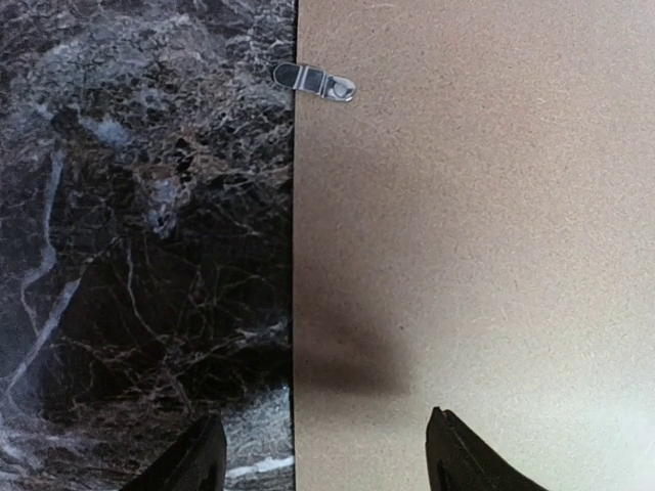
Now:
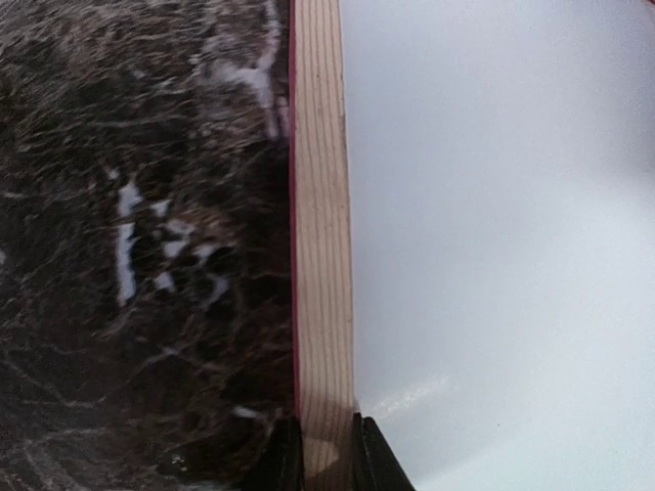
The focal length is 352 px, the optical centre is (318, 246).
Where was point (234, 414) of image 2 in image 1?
moved
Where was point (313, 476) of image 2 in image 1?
on the gripper
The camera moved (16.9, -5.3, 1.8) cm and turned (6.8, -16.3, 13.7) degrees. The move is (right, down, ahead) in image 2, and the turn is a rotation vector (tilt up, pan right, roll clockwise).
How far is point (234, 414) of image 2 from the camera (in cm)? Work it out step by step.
In image 1: it moved, so can't triangulate
Depth ≈ 10.1 cm
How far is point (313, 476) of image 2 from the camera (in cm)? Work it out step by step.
In image 1: it moves with the camera, so can't triangulate
Depth ≈ 8.4 cm
